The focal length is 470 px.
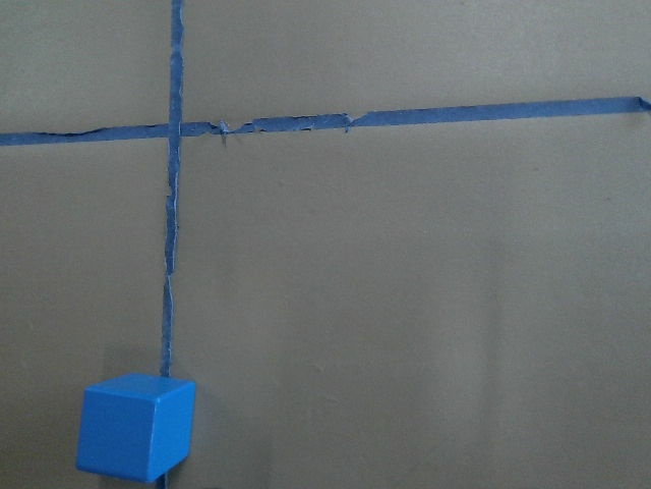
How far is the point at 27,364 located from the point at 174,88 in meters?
0.231

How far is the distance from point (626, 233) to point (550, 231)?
43 millimetres

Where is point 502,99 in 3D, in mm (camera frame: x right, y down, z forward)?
(113, -92, 303)

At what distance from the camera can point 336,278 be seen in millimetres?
312

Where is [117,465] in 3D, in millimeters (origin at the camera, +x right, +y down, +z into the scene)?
(-122, 129, 273)

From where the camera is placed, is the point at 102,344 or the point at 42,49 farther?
the point at 42,49

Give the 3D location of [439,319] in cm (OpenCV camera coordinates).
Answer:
(7.2, 4.9, 29.9)

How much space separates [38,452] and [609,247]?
0.414m

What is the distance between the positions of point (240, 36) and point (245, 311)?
0.642ft

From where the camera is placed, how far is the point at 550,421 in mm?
283

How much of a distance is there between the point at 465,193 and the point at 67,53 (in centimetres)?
31.6

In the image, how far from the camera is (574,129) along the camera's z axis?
29.4 centimetres

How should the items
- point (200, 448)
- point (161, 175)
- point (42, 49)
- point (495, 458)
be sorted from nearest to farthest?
point (495, 458) < point (200, 448) < point (161, 175) < point (42, 49)

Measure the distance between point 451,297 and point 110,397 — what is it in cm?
21.6

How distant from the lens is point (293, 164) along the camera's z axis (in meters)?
0.323

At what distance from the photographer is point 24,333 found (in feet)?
1.146

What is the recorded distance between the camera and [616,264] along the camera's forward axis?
0.931ft

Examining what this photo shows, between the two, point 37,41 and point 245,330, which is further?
point 37,41

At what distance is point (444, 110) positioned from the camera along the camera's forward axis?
1.012 feet

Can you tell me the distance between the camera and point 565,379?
284 millimetres

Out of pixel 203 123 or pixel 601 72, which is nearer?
pixel 601 72

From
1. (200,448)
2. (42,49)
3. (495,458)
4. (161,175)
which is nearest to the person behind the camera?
(495,458)

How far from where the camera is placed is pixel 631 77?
0.290m
